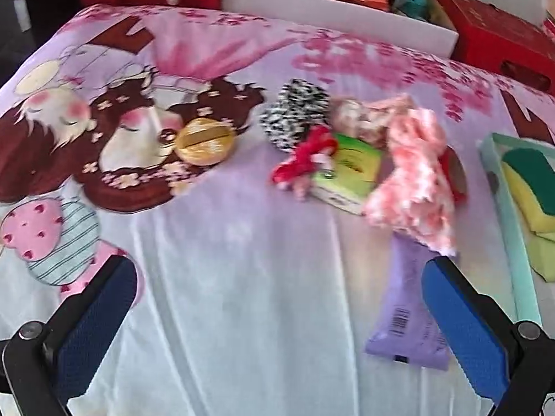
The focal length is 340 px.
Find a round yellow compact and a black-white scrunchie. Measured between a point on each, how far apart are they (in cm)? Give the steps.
Round yellow compact: pixel (205, 141), depth ~ 28.2 cm
Black-white scrunchie: pixel (294, 110), depth ~ 27.4 cm
Gap in the image plane ~ 7.9 cm
Depth gap = 28.2 - 27.4 = 0.8 cm
Total distance = sqrt(gap in the image plane**2 + depth gap**2) = sqrt(7.9**2 + 0.8**2) = 7.9 cm
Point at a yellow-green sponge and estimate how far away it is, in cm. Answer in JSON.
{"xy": [540, 184], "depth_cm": 26.5}
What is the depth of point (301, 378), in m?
0.18
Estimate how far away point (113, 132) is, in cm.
29.8
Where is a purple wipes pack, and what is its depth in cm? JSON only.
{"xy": [405, 306], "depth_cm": 19.7}
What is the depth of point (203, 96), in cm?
34.8
